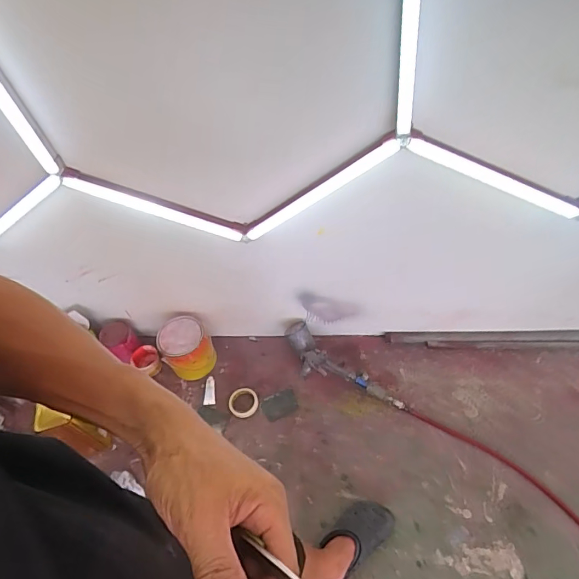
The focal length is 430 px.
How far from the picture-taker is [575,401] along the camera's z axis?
1309 mm

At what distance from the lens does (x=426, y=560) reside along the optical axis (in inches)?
43.10

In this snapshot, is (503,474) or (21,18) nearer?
(21,18)

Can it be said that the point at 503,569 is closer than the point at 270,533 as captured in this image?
No

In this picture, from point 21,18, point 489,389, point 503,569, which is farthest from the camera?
point 489,389

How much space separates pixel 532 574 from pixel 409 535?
0.971 feet

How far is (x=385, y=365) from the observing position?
4.721ft

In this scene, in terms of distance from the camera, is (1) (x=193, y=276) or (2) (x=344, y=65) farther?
(1) (x=193, y=276)

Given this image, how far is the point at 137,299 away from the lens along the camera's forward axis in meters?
1.463

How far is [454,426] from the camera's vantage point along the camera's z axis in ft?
4.289

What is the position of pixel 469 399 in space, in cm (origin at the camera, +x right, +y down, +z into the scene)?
(56.4, 34.5, 135.3)

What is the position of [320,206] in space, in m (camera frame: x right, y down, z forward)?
(0.075, -0.199, 1.041)

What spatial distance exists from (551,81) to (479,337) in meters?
0.814

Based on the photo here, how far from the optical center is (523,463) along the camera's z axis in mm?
1231

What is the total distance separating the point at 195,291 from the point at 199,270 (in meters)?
0.126

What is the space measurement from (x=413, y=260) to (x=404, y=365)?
0.412 m

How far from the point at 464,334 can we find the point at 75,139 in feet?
4.305

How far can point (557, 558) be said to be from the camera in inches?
42.33

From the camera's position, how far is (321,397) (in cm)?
142.2

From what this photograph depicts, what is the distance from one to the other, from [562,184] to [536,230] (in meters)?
0.169

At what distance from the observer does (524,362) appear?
139.9 centimetres

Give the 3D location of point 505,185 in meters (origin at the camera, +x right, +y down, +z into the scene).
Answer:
(0.471, -0.226, 0.939)

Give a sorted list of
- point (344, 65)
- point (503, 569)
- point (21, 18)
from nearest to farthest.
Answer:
point (344, 65) → point (21, 18) → point (503, 569)
